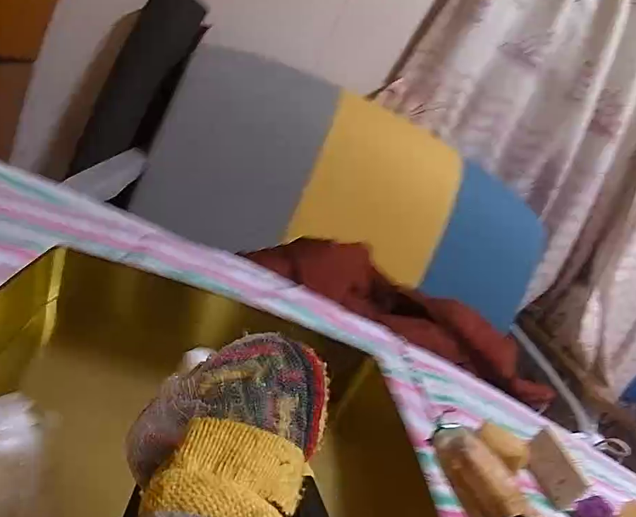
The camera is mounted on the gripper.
Check which of the rolled sock located at column 235, row 437 and the gold tin located at column 108, row 317 is farther from the camera.
gold tin
How far back from the lens is the point at column 185, row 61 (cm)?
106.3
Taking the point at column 5, row 470 as the closer one, how much farther is the point at column 433, row 307 (cm)?
63.6
If you stretched a string from the gold tin located at column 108, row 317 straight to the point at column 185, row 61, how long would it be (cm)?
97.9
